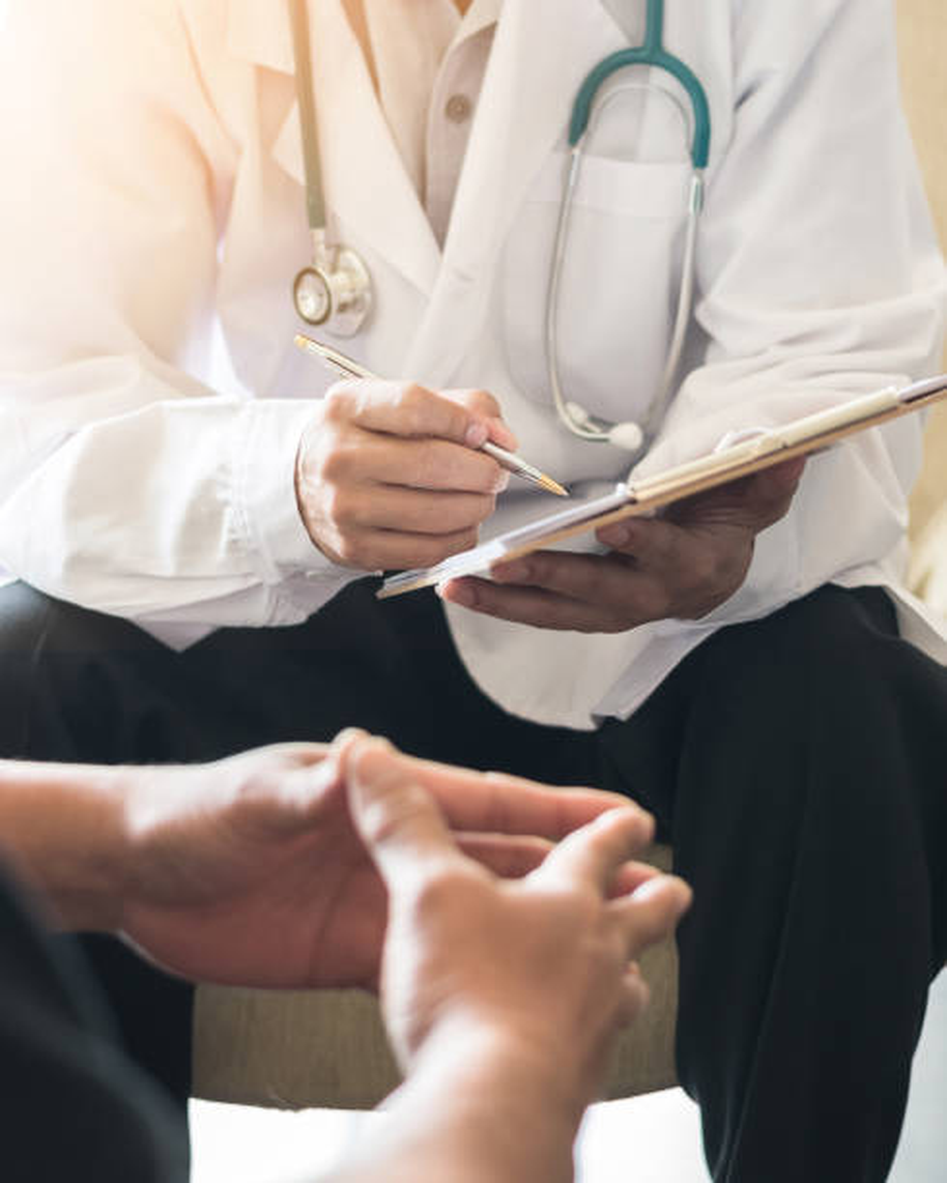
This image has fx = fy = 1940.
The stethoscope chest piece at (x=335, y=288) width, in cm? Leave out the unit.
5.0
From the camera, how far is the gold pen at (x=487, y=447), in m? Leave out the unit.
0.802
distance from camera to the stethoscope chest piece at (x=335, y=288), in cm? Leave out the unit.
92.6
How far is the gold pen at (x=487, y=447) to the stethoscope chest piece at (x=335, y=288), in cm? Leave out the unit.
16.7
